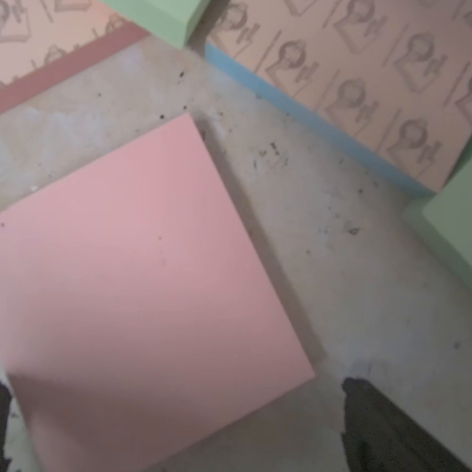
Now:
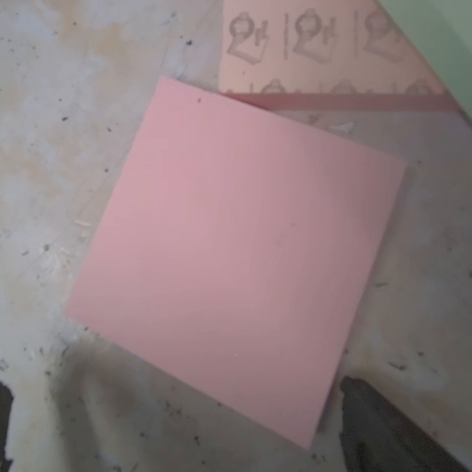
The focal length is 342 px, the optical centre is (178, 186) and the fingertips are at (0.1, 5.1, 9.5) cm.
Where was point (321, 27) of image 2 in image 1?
[9, 9]
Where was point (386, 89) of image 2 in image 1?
[89, 37]
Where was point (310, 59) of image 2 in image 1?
[13, 42]
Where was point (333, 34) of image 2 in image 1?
[23, 10]
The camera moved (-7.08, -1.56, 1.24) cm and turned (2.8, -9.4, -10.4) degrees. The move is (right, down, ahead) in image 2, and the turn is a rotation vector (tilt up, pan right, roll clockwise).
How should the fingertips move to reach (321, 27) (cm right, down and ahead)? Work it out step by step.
Same point in image 1: (9, 9)
Lens distortion: small
Corrected for the turn = (9, 9) rotated by (-2.8, 9.4, 10.4) degrees = (107, 18)
Parallax in x = 107 - 321 = -214 px
Pixels from centre = 107 - 178 = -71 px
Depth = (focal length · move right - pixels from centre · move ahead) / parallax = (342 · (-7.08) - (-71) · 1.24) / (-214) = (-2421.36 - (-88.04)) / (-214) = -2333.32 / (-214) = 10.9 cm
Right of the camera ≈ 4.5 cm
Down from the camera ≈ -4.7 cm
Offset = (right, down, depth) - fingertips = (4.5, -4.7, 10.9) - (0.1, 5.1, 9.5) = (4.4, -9.8, 1.4) cm
Is that point where the fingertips would close? no
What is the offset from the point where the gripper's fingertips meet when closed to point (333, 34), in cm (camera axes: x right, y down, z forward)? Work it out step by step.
Same point in image 1: (23, 10)
Lens distortion: small
Corrected for the turn = (23, 10) rotated by (-2.8, 9.4, 10.4) degrees = (119, 20)
Parallax in x = 119 - 333 = -214 px
Pixels from centre = 119 - 178 = -59 px
Depth = (focal length · move right - pixels from centre · move ahead) / parallax = (342 · (-7.08) - (-59) · 1.24) / (-214) = (-2421.36 - (-73.16)) / (-214) = -2348.2 / (-214) = 11.0 cm
Right of the camera ≈ 5.0 cm
Down from the camera ≈ -4.6 cm
Offset = (right, down, depth) - fingertips = (5.0, -4.6, 11.0) - (0.1, 5.1, 9.5) = (4.9, -9.7, 1.5) cm
Is that point where the fingertips would close? no
